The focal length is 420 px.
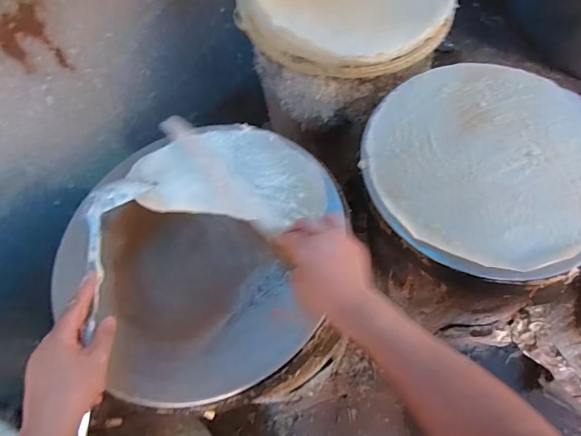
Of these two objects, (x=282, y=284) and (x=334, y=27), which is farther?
(x=334, y=27)

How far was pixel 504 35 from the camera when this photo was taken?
1.867 metres

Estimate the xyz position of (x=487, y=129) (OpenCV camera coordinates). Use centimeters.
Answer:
(30.2, -13.5, 59.8)

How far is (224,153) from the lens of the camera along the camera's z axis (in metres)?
0.623

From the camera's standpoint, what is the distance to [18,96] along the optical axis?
0.758 meters

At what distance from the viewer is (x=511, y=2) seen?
70.51 inches

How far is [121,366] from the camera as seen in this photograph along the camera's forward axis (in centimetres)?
52.5

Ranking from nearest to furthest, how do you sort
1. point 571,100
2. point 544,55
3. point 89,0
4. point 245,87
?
point 571,100 < point 89,0 < point 245,87 < point 544,55

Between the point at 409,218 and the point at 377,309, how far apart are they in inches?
7.68

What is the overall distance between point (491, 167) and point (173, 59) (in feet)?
2.470

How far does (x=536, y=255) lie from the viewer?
0.499 m

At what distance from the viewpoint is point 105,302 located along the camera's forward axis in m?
0.552

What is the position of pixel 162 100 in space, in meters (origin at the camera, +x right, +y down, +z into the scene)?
(-0.295, -0.280, 1.014)

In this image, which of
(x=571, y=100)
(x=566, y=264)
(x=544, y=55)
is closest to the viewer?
(x=566, y=264)

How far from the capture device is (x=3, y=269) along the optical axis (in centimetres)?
84.8

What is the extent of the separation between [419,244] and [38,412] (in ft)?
1.394

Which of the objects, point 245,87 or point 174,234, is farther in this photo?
point 245,87

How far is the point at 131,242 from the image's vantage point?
582 mm

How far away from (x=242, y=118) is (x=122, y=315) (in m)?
0.820

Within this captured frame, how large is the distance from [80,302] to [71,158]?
0.518m

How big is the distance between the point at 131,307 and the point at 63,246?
5.33 inches

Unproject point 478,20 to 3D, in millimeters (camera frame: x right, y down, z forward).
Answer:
(920, -966, 1876)

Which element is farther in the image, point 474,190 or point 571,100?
point 571,100
